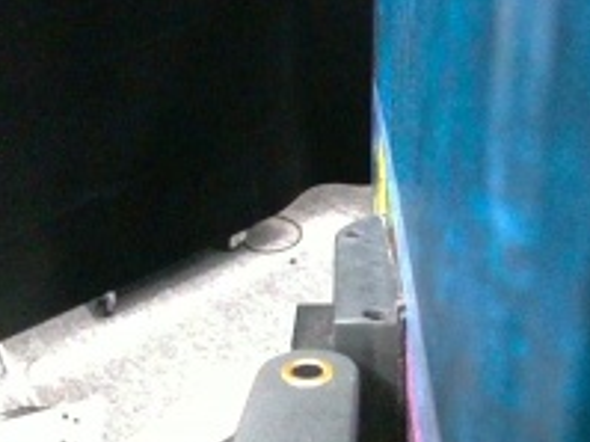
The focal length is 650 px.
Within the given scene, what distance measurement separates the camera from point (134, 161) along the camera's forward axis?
148.1 cm

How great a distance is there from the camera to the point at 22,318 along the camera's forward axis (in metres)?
1.50

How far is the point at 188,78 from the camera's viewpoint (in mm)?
1455

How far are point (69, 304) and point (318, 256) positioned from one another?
665 mm

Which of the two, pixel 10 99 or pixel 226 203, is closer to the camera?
pixel 10 99

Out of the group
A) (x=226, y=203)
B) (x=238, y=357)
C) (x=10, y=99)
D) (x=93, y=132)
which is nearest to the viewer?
(x=10, y=99)

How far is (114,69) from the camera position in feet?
4.43

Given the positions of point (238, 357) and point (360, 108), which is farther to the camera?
point (360, 108)

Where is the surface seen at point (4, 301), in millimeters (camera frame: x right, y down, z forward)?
(-620, 174, 1452)

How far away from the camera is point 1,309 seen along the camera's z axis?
57.43 inches

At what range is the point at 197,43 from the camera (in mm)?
1427

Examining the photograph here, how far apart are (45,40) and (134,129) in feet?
0.86

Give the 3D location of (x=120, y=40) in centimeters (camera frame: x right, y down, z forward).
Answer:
(-34.5, -36.2, 133.2)

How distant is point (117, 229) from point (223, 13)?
54.8cm

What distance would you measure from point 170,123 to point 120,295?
0.58 meters

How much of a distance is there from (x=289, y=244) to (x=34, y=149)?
2.614ft

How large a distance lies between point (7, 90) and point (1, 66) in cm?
4.5

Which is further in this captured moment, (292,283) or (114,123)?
(292,283)

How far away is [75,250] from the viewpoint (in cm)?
149.8

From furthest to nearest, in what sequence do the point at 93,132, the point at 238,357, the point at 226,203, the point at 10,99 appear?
the point at 226,203 → the point at 238,357 → the point at 93,132 → the point at 10,99

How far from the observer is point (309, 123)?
172.5 centimetres

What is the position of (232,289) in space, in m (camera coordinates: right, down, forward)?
(-0.161, 0.184, 1.761)

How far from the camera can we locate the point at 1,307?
1.46 m
